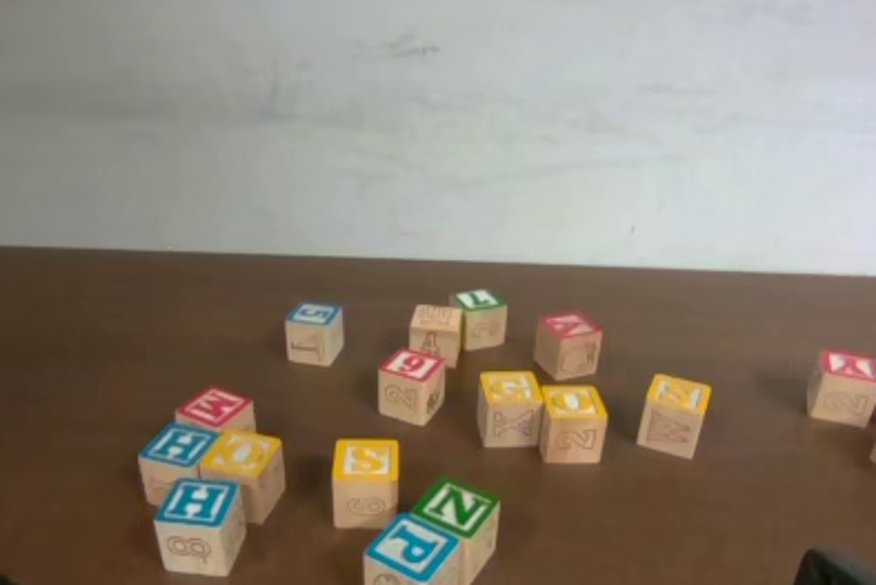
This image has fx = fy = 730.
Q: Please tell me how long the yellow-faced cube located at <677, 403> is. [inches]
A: I'd guess 1.6 in.
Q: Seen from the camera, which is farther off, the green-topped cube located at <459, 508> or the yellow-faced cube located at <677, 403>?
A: The yellow-faced cube lies farther out.
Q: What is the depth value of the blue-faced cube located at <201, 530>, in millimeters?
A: It's about 304 mm away.
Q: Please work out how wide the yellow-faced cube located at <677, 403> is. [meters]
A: Probably around 0.029 m.
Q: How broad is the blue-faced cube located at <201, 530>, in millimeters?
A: Somewhere near 38 mm.
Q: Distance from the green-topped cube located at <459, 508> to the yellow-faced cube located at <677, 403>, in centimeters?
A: Best guess: 15.0 cm.
